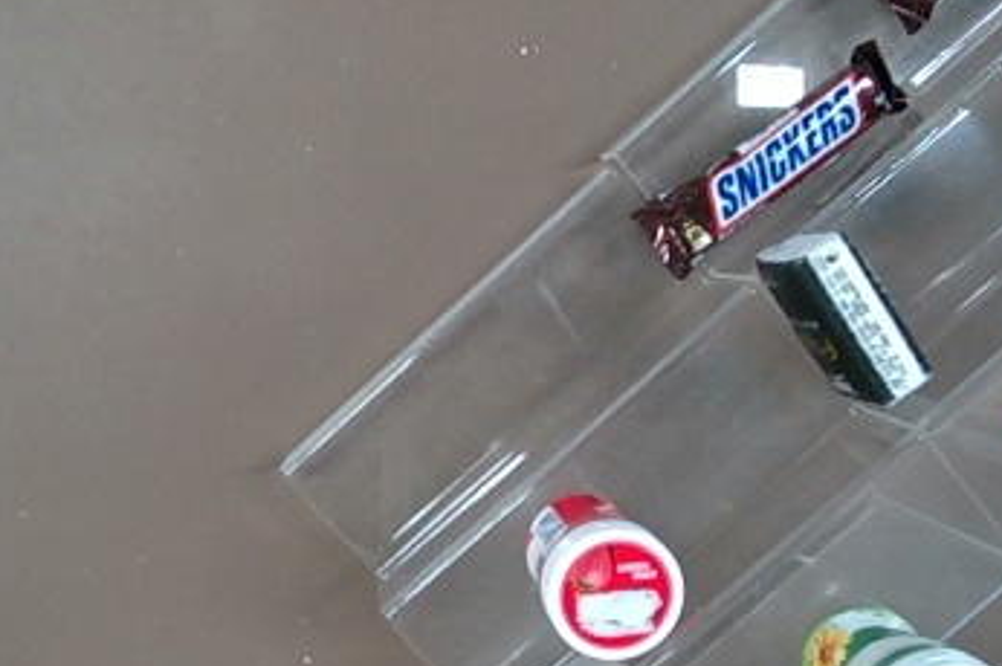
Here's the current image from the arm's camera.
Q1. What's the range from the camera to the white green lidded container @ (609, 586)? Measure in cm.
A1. 41.0

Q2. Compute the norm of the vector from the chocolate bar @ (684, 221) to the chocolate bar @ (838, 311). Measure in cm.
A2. 10.8

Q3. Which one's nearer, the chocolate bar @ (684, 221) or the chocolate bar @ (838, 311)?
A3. chocolate bar @ (838, 311)

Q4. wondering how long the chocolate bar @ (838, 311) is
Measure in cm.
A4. 7.5

